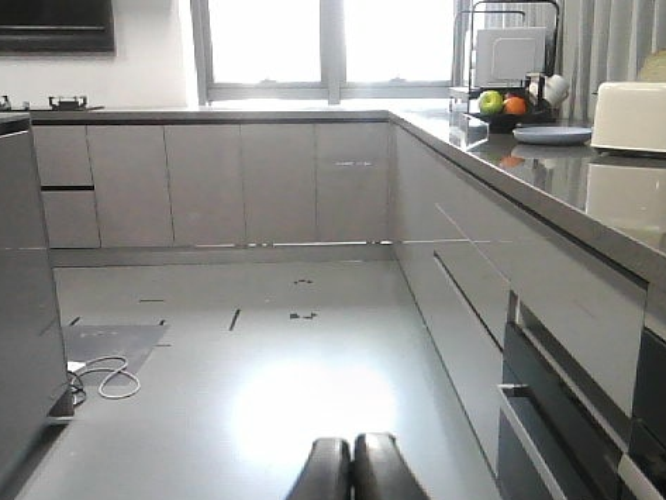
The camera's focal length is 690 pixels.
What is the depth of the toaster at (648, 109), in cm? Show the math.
Actual size: about 14.3 cm
Edges: (645, 154), (650, 83)
Size in the image = sqrt((650 - 645)^2 + (154 - 83)^2) = 71 px
Depth = focal length * actual size / size in the image = 690 * 14.3 / 71 = 139.0 cm
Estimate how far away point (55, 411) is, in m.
2.04
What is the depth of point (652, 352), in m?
0.79
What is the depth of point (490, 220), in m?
1.52
